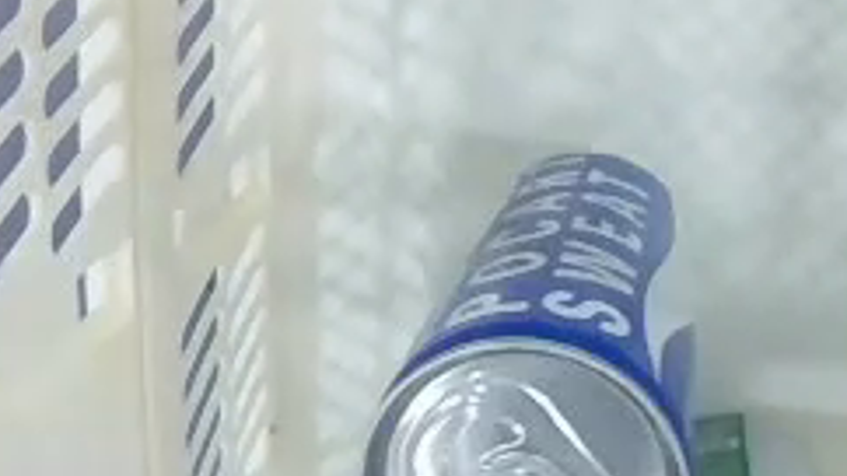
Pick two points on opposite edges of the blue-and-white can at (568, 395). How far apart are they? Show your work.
Real size ≈ 4.5 cm
Endpoints: (386, 395), (684, 395)
Size in pixels = 684 − 386 = 298 px
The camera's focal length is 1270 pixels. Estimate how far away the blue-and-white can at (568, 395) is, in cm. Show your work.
Distance from the camera = focal length × real size / size in pixels = 1270 × 4.5 / 298 = 19.2 cm
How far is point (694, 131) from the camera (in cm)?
29.8
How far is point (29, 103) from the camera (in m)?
0.177
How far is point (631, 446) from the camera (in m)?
0.188
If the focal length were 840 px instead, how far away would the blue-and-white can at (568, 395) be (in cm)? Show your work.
Distance from the camera = focal length × real size / size in pixels = 840 × 4.5 / 298 = 12.7 cm
